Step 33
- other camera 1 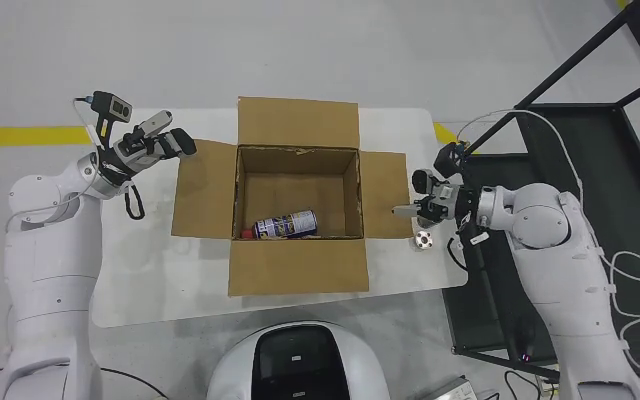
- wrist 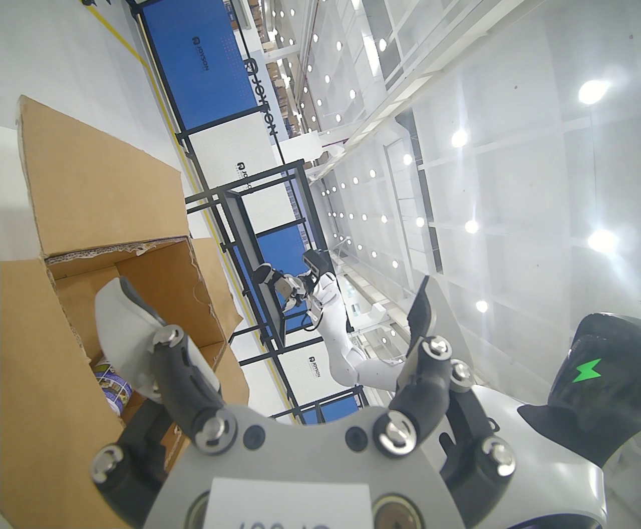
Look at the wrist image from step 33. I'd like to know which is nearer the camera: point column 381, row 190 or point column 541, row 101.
Point column 541, row 101.

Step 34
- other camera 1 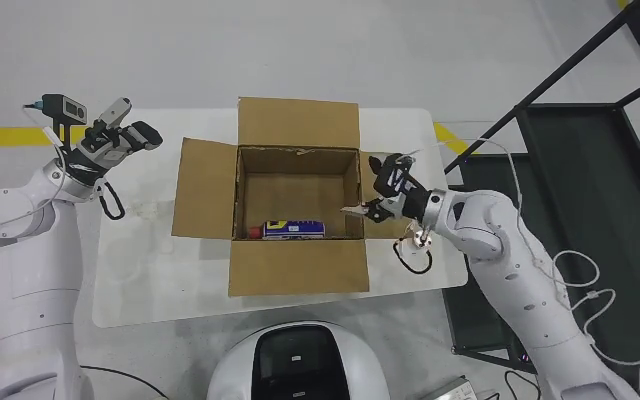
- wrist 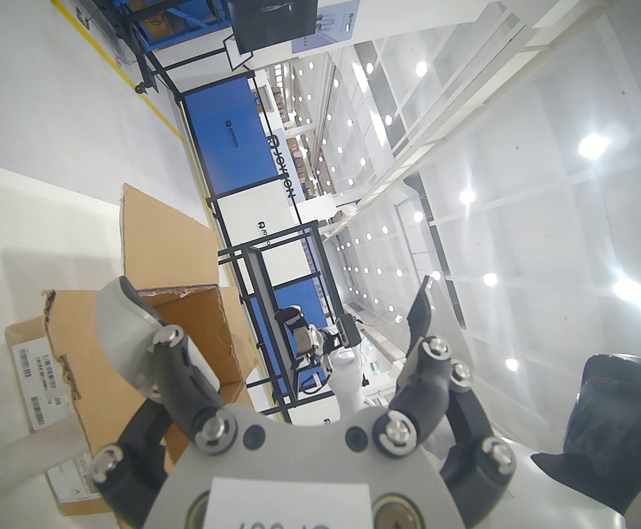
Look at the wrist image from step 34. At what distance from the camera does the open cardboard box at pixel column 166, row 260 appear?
About 32cm.

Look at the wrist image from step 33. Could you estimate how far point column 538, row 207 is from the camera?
About 352cm.

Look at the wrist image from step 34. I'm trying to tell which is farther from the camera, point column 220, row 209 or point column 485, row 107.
Point column 485, row 107.

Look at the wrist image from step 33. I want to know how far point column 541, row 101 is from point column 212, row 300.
About 500cm.

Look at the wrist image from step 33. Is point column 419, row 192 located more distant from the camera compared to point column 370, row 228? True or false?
False.

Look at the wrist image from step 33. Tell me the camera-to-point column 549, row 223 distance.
About 345cm.

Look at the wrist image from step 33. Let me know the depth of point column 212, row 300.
About 49cm.

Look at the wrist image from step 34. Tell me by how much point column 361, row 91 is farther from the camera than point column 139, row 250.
About 442cm.

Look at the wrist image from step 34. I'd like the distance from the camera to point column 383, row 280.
About 674cm.

